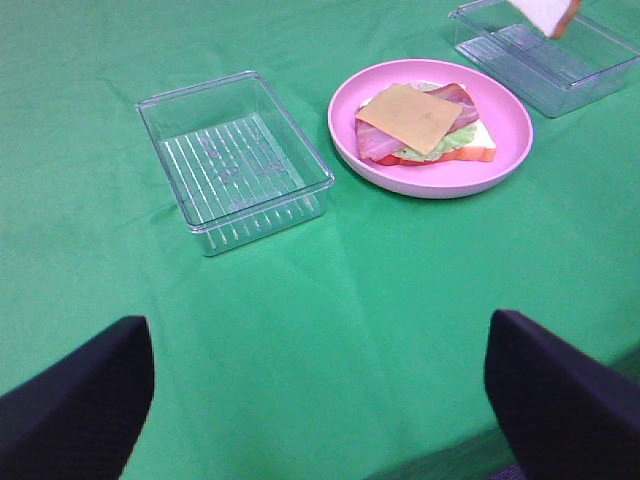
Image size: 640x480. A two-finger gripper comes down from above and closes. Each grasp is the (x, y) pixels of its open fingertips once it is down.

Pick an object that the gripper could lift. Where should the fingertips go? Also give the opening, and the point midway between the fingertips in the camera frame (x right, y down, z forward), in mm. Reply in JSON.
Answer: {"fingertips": [[267, 147], [308, 130]], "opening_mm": 50, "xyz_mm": [-31, -82, 511]}

